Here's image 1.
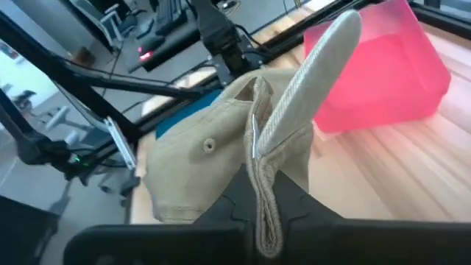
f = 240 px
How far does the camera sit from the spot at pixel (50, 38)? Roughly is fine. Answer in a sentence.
The z-distance from the camera to the spot at pixel (50, 38) is 400 centimeters.

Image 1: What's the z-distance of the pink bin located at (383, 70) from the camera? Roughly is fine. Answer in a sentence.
The range from the camera to the pink bin located at (383, 70) is 45 centimeters.

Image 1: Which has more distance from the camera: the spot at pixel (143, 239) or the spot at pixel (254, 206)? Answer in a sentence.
Checking the spot at pixel (254, 206) against the spot at pixel (143, 239), the farther from the camera turns out to be the spot at pixel (254, 206).

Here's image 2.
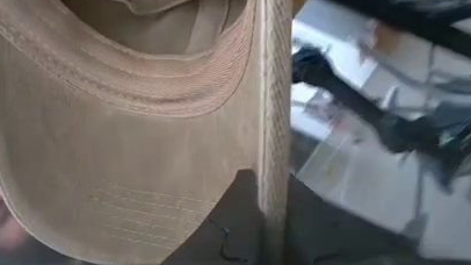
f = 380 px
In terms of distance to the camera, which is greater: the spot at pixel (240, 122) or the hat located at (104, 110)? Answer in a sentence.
Of the spot at pixel (240, 122) and the hat located at (104, 110), the one with the larger depth is the hat located at (104, 110).

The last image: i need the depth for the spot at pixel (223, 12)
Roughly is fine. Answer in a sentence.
The spot at pixel (223, 12) has a depth from the camera of 17 centimeters.

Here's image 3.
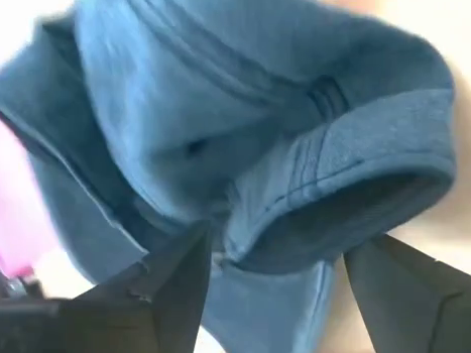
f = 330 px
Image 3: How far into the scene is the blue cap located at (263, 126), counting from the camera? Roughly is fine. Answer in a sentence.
The blue cap located at (263, 126) lies at roughly 11 centimeters from the camera.

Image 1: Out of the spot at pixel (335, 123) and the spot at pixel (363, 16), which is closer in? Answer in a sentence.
Of the two, the spot at pixel (335, 123) and the spot at pixel (363, 16), the one nearest the camera is the spot at pixel (335, 123).

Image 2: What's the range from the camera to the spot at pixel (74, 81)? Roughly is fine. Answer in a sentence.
The spot at pixel (74, 81) lies at roughly 17 centimeters from the camera.

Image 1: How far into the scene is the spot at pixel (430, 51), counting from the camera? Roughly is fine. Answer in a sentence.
Seen from the camera, the spot at pixel (430, 51) lies at a depth of 35 centimeters.

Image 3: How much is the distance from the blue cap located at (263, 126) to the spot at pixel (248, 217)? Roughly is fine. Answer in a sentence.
Between the blue cap located at (263, 126) and the spot at pixel (248, 217), the distance is 3 centimeters.

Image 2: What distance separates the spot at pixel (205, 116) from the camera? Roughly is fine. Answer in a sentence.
The range from the camera to the spot at pixel (205, 116) is 16 centimeters.

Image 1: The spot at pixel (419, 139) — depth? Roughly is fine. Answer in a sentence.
In camera coordinates, the spot at pixel (419, 139) has a depth of 34 centimeters.

